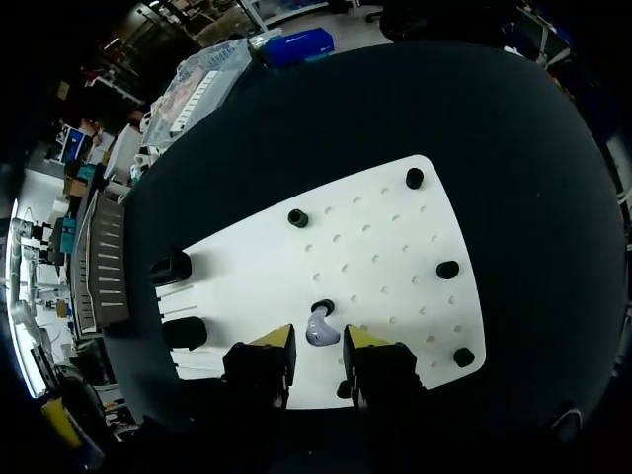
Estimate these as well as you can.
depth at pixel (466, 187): 4.7 inches
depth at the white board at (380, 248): 4.9 inches
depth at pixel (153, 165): 9.6 inches
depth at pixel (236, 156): 7.1 inches
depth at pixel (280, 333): 3.5 inches
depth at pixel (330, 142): 6.0 inches
